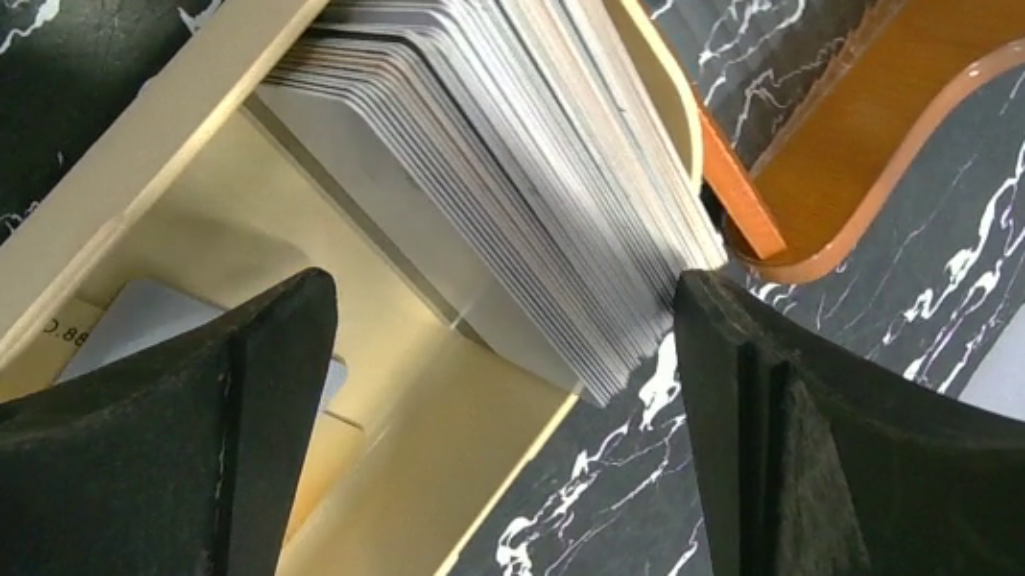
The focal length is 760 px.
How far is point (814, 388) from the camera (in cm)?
8.3
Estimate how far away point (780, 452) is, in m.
0.085
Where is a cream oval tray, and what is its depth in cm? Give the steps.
Position in the image: (187, 196)
Edge pixels: (138, 96), (563, 415)
Size in the image = sqrt((563 - 138)^2 + (415 - 96)^2) = 531 px
Physical size: about 10.5 cm
Distance = focal length * physical size / size in the image = 760 * 10.5 / 531 = 15.0 cm
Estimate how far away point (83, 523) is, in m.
0.063
